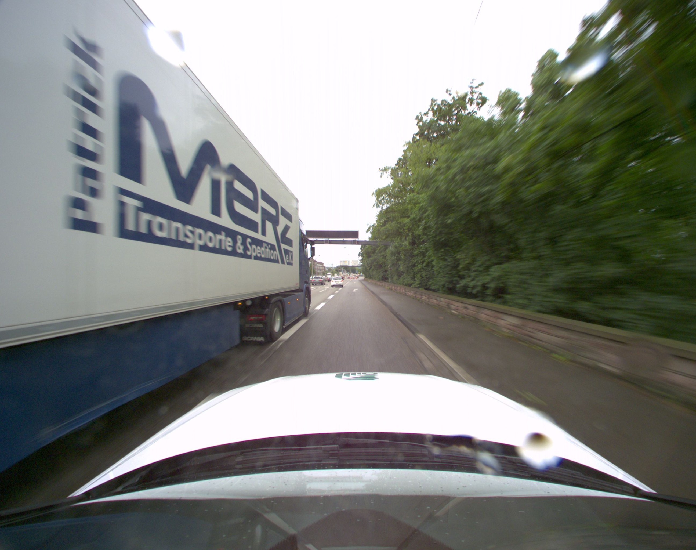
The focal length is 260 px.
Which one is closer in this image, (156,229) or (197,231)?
(156,229)

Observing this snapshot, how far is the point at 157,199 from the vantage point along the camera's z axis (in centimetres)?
261

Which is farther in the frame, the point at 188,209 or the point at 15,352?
the point at 188,209

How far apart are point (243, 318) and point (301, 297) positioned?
4380 millimetres

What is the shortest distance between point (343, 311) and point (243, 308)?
22.0 feet

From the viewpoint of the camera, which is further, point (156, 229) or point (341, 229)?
point (341, 229)

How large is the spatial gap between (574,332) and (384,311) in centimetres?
738

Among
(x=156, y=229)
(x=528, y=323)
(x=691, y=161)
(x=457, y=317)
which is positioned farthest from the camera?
(x=457, y=317)

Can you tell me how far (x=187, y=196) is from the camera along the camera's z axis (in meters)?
3.03

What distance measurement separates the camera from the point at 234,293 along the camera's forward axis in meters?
4.12

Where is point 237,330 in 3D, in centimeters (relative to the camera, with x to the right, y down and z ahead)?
(-224, 109, 505)

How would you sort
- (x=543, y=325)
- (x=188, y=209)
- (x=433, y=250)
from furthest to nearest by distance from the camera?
(x=433, y=250)
(x=543, y=325)
(x=188, y=209)

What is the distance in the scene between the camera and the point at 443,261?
43.1 ft

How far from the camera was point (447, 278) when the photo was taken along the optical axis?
1217 cm

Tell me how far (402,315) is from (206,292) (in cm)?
723

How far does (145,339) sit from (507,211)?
23.8 feet

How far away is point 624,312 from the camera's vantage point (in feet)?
13.3

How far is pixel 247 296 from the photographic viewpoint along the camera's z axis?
15.3 feet

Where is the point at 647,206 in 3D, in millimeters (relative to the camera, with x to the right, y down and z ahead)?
(5007, -1120, 4421)

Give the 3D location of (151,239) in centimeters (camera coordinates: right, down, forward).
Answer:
(-195, -32, 252)

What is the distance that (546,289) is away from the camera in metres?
5.56

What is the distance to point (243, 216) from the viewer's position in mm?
4453

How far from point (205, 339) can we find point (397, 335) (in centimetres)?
455
